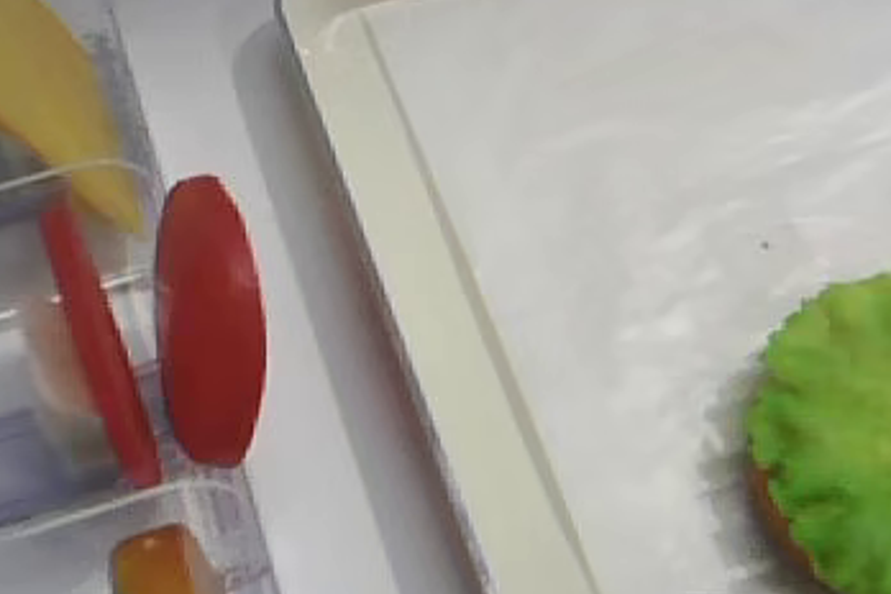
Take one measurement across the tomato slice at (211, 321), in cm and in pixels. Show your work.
Physical size ~ 7.9 cm
Edges: (211, 177), (211, 464)
Apparent size = 464 - 177 = 287 px
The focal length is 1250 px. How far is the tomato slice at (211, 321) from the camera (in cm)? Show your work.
Distance from the camera = focal length * physical size / apparent size = 1250 * 7.9 / 287 = 34.4 cm
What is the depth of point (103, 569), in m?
0.369
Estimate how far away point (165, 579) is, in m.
0.267
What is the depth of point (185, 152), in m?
0.444
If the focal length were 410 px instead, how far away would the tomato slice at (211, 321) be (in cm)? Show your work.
Distance from the camera = focal length * physical size / apparent size = 410 * 7.9 / 287 = 11.3 cm
